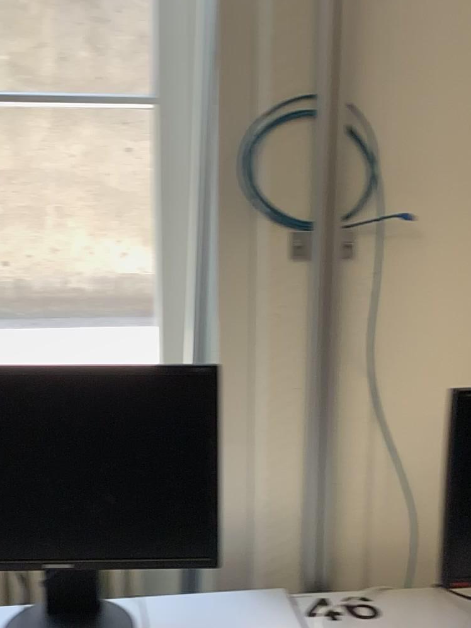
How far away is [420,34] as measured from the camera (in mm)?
1962

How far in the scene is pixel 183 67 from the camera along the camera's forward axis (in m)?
2.37

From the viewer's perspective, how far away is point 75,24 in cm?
420

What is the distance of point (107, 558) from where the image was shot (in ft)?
5.64

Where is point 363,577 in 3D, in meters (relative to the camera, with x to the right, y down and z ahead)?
(0.28, 0.57, 2.12)

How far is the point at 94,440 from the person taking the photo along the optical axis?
5.57 feet

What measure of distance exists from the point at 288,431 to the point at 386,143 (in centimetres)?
60

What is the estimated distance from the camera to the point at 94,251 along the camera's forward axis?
431cm

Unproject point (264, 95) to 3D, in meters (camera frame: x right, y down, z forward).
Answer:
(0.05, -0.41, 1.92)

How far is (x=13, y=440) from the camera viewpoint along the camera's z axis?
169 cm

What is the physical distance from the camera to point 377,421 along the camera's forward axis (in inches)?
81.9

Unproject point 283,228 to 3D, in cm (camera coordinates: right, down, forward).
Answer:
(9, -17, 197)

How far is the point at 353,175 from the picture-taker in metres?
1.97
